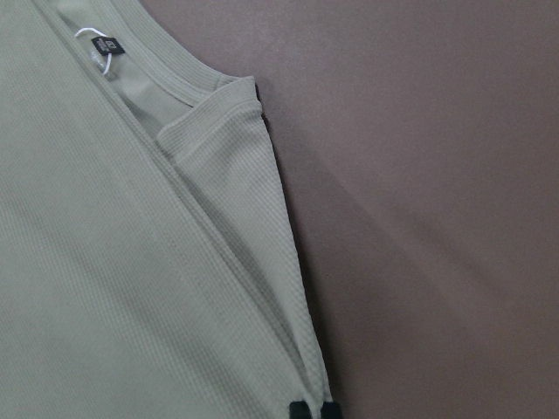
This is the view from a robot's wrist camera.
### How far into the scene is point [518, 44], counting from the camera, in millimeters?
I'd say 200 millimeters.

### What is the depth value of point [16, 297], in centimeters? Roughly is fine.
I'd say 24 centimeters.

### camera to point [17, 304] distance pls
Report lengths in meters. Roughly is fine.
Somewhere near 0.23 meters.

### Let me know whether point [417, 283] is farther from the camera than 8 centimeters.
Yes.

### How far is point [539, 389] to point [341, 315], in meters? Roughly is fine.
Looks like 0.09 meters.

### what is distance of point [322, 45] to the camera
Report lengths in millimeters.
Roughly 220 millimeters from the viewpoint.

